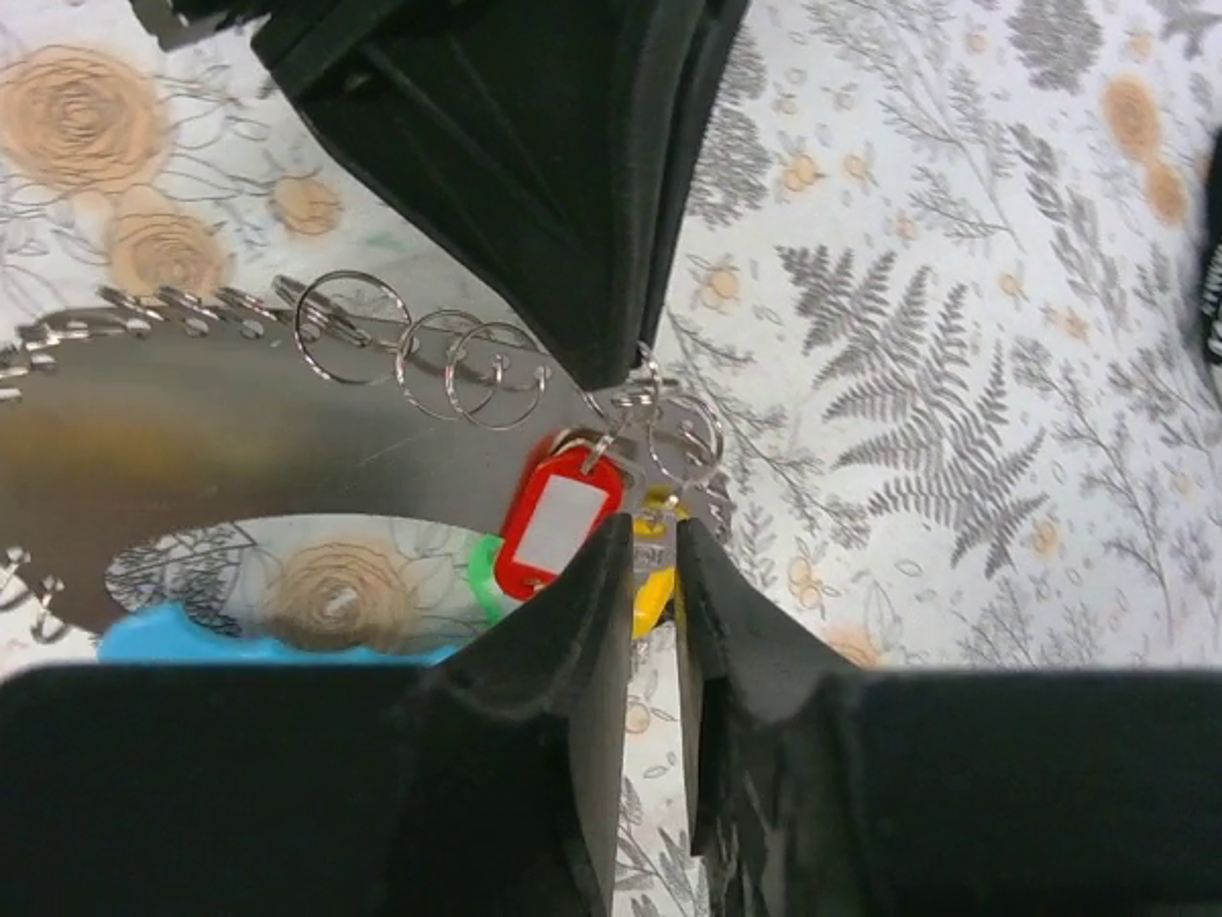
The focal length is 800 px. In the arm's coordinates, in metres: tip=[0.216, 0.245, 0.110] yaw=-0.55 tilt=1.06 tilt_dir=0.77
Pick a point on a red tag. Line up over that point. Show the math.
Red tag: at (542, 549)
Where the gripper would land: (551, 539)
Offset right in the picture ~ -0.002 m
Offset up in the picture ~ -0.002 m
Picture right, in the arm's axes = (cos(yaw), sin(yaw)) = (cos(-0.55), sin(-0.55)) = (0.853, -0.523)
Picture up, in the arm's axes = (-sin(yaw), cos(yaw)) = (0.523, 0.853)
Move = offset right * picture right + offset up * picture up = -0.002 * (0.853, -0.523) + (-0.002) * (0.523, 0.853) = (-0.003, -0.001) m
Target = tip + move = (0.216, 0.245) + (-0.003, -0.001) = (0.213, 0.244) m
Length of the move = sqrt((-0.003)**2 + (-0.001)**2) = 0.003 m
Lined up already (within 0.02 m)? 0.003 < 0.02, so yes
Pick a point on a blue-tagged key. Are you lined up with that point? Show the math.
Blue-tagged key: at (157, 632)
Where the gripper would land: (551, 539)
Offset right in the picture ~ -0.092 m
Offset up in the picture ~ -0.021 m
Picture right, in the arm's axes = (cos(yaw), sin(yaw)) = (cos(-0.55), sin(-0.55)) = (0.853, -0.523)
Picture up, in the arm's axes = (-sin(yaw), cos(yaw)) = (0.523, 0.853)
Move = offset right * picture right + offset up * picture up = -0.092 * (0.853, -0.523) + (-0.021) * (0.523, 0.853) = (-0.089, 0.030) m
Target = tip + move = (0.216, 0.245) + (-0.089, 0.030) = (0.127, 0.275) m
Length of the move = sqrt((-0.089)**2 + 0.030**2) = 0.094 m
Lined up (within 0.02 m)? 0.094 >= 0.02, so no
